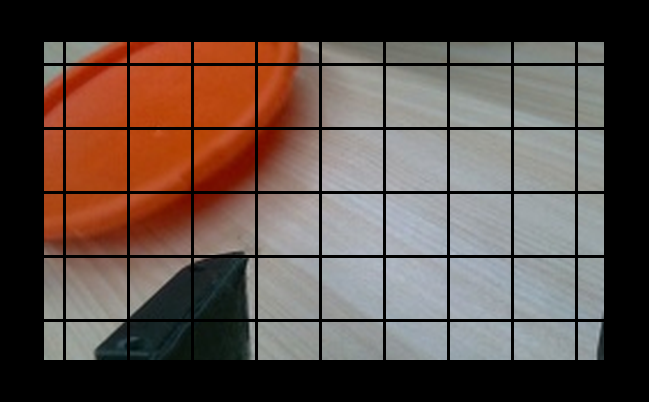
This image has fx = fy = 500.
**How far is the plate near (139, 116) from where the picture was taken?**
~254mm.

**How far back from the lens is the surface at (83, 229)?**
~187mm.

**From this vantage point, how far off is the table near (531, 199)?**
~159mm.

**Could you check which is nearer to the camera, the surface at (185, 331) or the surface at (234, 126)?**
The surface at (185, 331).

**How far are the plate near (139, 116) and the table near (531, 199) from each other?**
~186mm.

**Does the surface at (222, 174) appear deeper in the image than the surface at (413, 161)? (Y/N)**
Y.

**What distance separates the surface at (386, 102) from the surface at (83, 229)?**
~126mm.

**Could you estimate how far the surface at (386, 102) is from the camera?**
~214mm.

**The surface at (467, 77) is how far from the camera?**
~209mm.

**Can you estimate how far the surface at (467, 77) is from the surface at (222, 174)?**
~109mm.

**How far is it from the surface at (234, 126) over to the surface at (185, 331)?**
~133mm.

